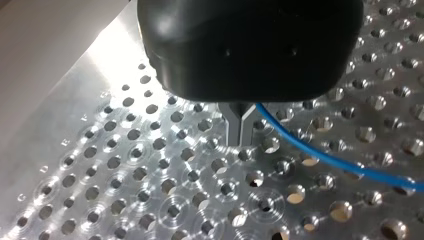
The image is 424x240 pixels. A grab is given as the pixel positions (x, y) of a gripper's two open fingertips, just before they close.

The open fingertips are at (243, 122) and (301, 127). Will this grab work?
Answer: Yes

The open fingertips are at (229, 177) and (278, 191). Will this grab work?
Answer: No

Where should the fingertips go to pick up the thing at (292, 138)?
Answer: [[243, 141], [300, 115]]

